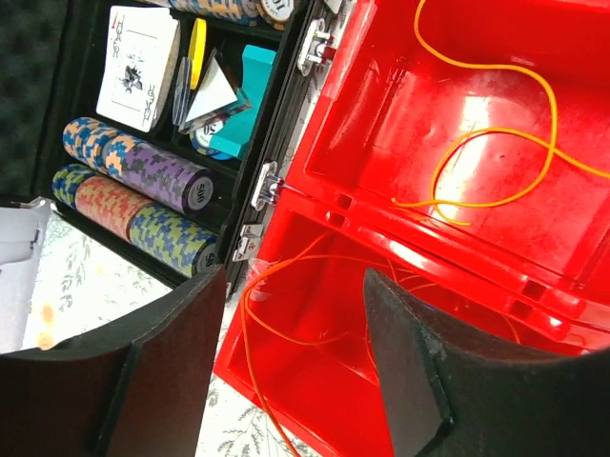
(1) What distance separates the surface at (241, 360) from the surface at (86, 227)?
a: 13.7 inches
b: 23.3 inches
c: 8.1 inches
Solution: c: 8.1 inches
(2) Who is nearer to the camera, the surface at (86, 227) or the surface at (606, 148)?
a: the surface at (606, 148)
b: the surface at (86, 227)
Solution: a: the surface at (606, 148)
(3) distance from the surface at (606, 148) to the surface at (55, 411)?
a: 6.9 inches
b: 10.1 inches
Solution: b: 10.1 inches
